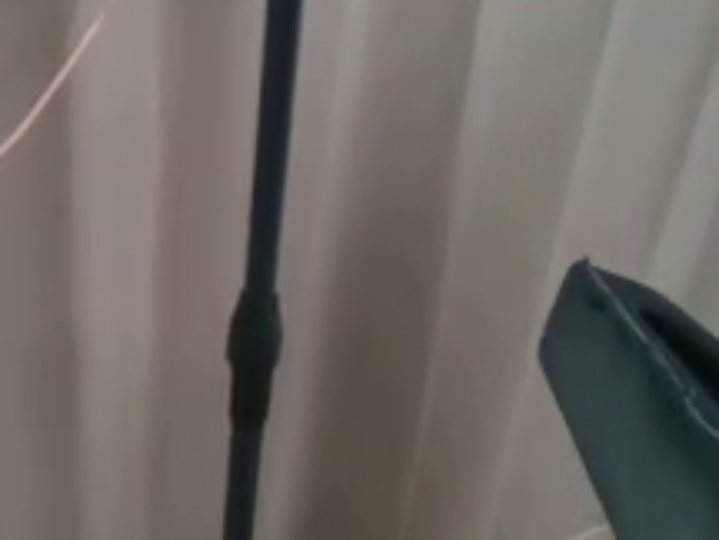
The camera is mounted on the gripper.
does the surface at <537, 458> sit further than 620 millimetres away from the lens yes
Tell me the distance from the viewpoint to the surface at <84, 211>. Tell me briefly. Approximately 857 millimetres.
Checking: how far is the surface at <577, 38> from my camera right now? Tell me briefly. About 1105 millimetres from the camera.
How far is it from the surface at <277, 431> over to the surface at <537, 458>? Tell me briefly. Best guess: 484 millimetres.
